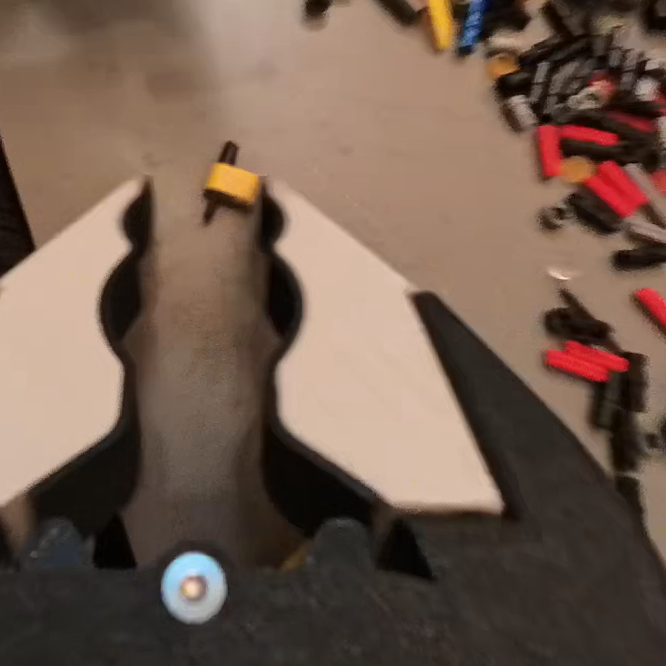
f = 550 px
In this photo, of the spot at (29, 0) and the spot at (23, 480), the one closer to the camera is the spot at (23, 480).
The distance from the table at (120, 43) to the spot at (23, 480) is 5.5 inches.
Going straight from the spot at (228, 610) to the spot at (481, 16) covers 7.3 inches.
